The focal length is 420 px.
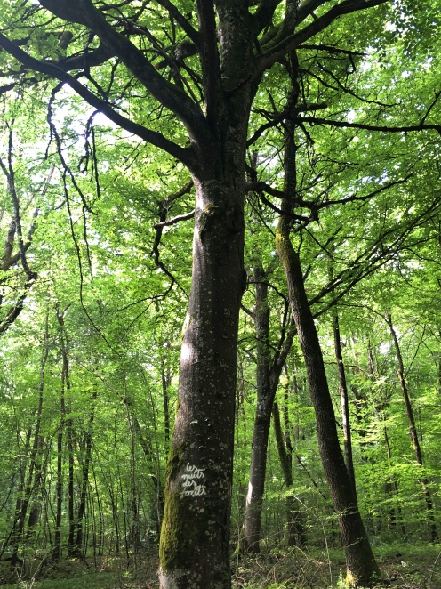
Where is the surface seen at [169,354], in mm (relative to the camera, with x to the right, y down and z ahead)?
(-1282, 1506, 10480)

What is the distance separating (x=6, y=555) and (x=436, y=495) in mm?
12370

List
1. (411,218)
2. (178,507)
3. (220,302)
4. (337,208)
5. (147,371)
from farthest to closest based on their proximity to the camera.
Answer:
(147,371), (337,208), (411,218), (220,302), (178,507)

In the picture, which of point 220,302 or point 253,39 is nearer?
point 220,302

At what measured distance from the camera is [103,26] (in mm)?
2917

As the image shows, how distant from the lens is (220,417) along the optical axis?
263 centimetres

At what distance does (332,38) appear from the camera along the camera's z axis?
5724mm

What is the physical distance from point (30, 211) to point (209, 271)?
1344 cm

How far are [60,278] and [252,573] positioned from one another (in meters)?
8.09

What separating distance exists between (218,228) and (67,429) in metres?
11.5

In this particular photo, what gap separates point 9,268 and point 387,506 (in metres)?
13.7

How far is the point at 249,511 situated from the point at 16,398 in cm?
777

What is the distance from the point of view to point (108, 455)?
44.0 ft

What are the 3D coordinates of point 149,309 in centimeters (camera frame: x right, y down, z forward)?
(-192, 40, 1139)

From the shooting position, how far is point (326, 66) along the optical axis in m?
5.54

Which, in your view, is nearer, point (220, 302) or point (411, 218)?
point (220, 302)

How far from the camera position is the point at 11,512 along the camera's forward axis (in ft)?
35.3

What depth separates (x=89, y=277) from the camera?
10.3 meters

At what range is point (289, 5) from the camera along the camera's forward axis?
14.1 ft

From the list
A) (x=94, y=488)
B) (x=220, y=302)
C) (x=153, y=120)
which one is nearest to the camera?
(x=220, y=302)

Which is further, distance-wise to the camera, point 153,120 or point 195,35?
point 153,120

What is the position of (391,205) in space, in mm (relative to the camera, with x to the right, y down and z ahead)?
(3266, -1686, 8046)

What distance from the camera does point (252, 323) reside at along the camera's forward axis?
13106 mm
